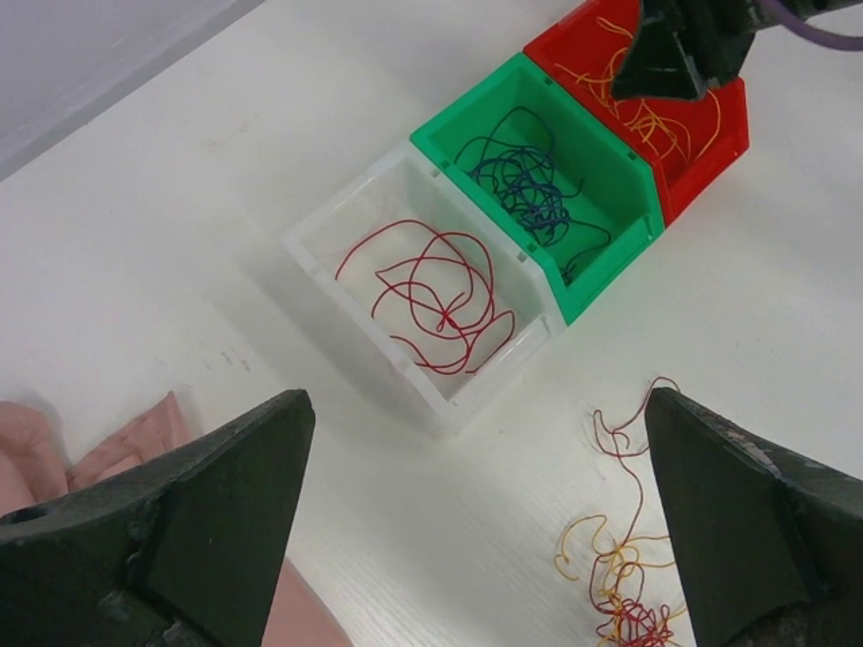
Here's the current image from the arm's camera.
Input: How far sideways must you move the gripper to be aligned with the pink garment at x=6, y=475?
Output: 0.299 metres to the left
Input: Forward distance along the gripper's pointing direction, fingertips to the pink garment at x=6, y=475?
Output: 0.079 metres
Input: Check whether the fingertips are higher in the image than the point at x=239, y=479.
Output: yes
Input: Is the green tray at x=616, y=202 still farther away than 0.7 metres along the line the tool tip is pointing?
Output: no
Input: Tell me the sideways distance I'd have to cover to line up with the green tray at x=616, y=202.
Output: 0.114 metres to the right
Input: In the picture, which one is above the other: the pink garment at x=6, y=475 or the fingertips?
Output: the fingertips
